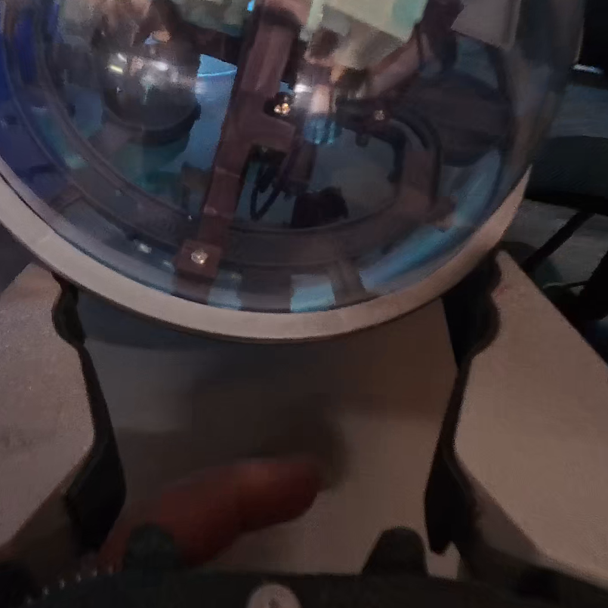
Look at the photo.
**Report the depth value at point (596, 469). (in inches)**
2.9 inches.

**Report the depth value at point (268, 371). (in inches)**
7.5 inches.

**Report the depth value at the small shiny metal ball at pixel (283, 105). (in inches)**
3.2 inches.

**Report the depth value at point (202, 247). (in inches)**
3.7 inches.

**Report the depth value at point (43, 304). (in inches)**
3.8 inches.

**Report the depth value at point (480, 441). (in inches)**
3.0 inches.

